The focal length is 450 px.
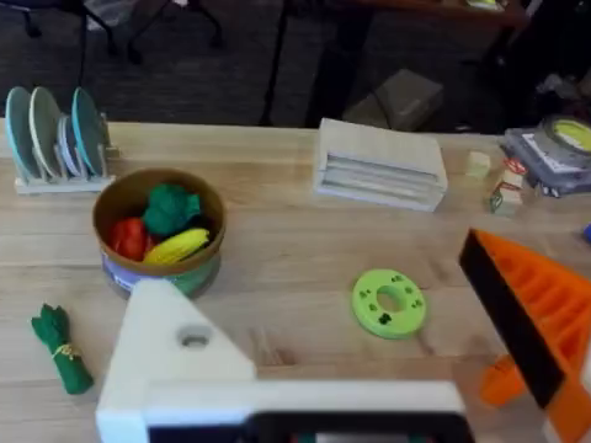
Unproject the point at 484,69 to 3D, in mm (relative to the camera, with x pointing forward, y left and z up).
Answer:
(2862, -1145, 927)

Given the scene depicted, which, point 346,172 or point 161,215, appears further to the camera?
point 346,172

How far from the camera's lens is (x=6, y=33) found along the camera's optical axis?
7.423 ft

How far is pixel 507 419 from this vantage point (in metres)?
0.504

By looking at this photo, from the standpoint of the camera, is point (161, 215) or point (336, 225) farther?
point (336, 225)

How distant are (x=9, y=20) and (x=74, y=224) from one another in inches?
97.51

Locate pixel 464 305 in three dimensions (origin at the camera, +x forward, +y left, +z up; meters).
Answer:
(0.590, -0.214, -0.107)

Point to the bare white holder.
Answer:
(172, 357)

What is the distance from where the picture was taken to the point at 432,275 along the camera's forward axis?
61.3 centimetres

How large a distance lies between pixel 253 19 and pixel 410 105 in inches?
48.19

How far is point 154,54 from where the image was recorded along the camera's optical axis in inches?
93.97

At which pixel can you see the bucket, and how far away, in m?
[158, 234], 0.477 m

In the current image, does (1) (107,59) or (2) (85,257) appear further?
(1) (107,59)

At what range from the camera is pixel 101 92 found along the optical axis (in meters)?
2.102

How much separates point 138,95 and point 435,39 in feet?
6.597

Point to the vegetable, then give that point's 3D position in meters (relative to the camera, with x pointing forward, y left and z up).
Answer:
[59, 348], at (0.426, 0.234, -0.127)

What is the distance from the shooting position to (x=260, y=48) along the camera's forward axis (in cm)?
263.7

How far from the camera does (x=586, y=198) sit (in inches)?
30.83

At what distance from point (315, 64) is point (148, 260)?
2385 mm

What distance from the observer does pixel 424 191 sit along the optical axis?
26.79 inches
